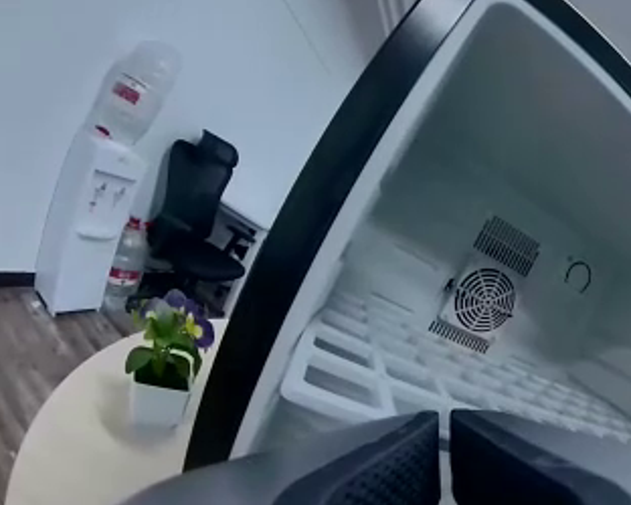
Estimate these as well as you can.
- Given pixel (563, 297) and pixel (239, 130), return the one closer to the camera.
- pixel (563, 297)
- ok so pixel (332, 67) and pixel (510, 89), which one is further away from the camera in this shot
- pixel (332, 67)
- If you measured straight from pixel (233, 186) to pixel (399, 37) with a ruler, what would you get?
- approx. 258 centimeters
- Could you estimate how far pixel (575, 43) is from the camera?
- approx. 10 centimeters
